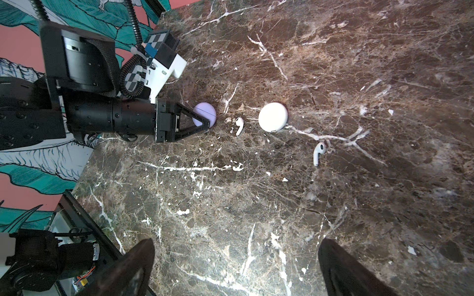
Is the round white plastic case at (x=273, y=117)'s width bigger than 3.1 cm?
yes
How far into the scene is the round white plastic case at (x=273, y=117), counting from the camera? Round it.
28 cm
